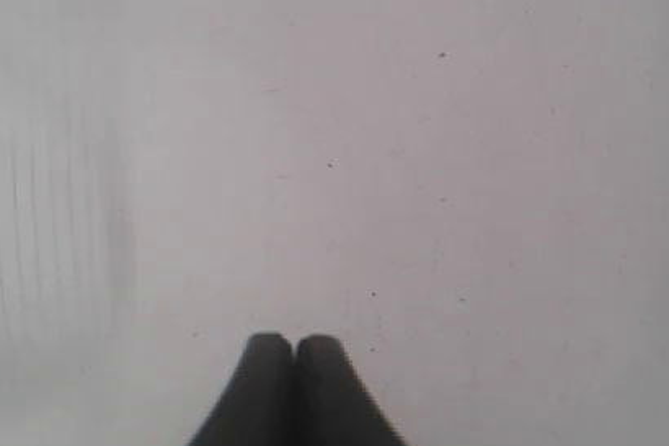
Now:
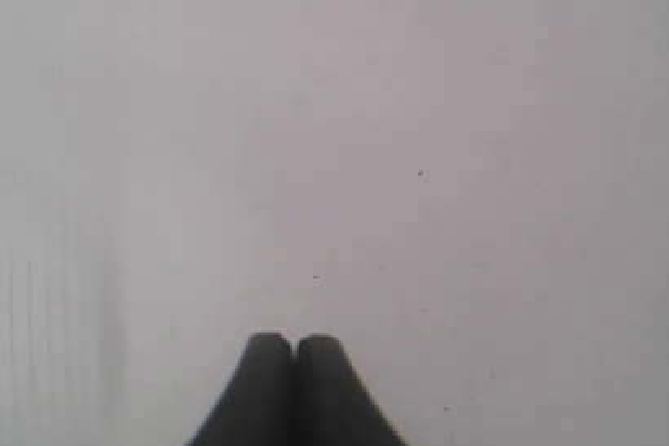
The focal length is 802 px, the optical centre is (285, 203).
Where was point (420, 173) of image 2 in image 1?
[439, 56]
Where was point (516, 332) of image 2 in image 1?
[534, 221]
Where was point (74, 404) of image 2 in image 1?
[80, 293]
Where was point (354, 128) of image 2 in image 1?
[370, 6]
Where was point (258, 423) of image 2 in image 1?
on the gripper
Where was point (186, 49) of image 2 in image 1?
out of view
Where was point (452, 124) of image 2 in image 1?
[475, 2]
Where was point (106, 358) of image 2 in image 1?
[112, 248]
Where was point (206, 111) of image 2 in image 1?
out of view
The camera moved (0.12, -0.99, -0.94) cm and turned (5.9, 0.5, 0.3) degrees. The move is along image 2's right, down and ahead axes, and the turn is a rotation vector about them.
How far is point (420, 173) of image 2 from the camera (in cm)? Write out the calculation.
Same point in image 1: (439, 56)
Lens distortion: small
With the camera's turn undone = (439, 56) rotated by (-5.9, -0.5, -0.3) degrees = (429, 139)
Disparity in y = 139 - 173 = -34 px
Pixels from centre = 139 - 203 = -64 px
Depth = (focal length * move down - pixels from centre * move ahead) / disparity = (802 * (-0.99) - (-64) * (-0.94)) / (-34) = (-793.98 - 60.16) / (-34) = -854.14 / (-34) = 25.1 cm
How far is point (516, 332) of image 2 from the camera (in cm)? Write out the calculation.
Same point in image 1: (534, 221)
Lens distortion: small
With the camera's turn undone = (534, 221) rotated by (-5.9, -0.5, -0.3) degrees = (529, 303)
Disparity in y = 303 - 332 = -29 px
Pixels from centre = 303 - 203 = 100 px
Depth = (focal length * move down - pixels from centre * move ahead) / disparity = (802 * (-0.99) - 100 * (-0.94)) / (-29) = (-793.98 - (-94)) / (-29) = -699.98 / (-29) = 24.1 cm
